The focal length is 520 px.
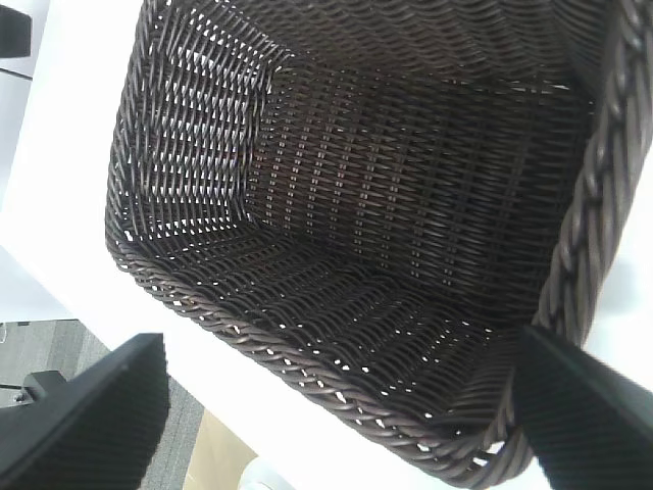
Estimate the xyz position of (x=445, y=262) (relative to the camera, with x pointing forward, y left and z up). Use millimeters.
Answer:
(293, -65, -16)

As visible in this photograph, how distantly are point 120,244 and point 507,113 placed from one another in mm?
239

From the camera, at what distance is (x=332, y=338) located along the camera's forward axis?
24.4 cm

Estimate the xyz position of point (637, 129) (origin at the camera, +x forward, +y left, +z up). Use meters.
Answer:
(0.147, -0.086, 0.029)

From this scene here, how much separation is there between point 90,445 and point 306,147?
0.29 metres

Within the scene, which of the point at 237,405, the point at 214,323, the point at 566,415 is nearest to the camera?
the point at 566,415

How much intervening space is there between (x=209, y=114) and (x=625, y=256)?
0.869ft

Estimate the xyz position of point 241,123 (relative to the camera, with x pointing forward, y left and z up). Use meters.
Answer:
(0.377, 0.063, 0.080)

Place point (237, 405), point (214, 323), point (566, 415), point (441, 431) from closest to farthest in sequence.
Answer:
point (566, 415), point (441, 431), point (214, 323), point (237, 405)

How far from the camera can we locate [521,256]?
10.61 inches

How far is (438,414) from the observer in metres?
0.20

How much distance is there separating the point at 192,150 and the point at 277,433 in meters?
0.22

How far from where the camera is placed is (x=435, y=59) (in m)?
0.29

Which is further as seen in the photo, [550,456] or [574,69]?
[574,69]

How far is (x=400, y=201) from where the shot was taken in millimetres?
314

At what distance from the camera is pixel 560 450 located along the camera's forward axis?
10.0 centimetres

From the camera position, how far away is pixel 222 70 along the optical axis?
14.11 inches

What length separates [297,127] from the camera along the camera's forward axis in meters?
0.37

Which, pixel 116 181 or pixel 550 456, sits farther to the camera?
pixel 116 181

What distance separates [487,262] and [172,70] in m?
0.23

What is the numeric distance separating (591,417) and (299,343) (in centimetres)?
16.0

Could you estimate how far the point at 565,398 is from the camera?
0.10m
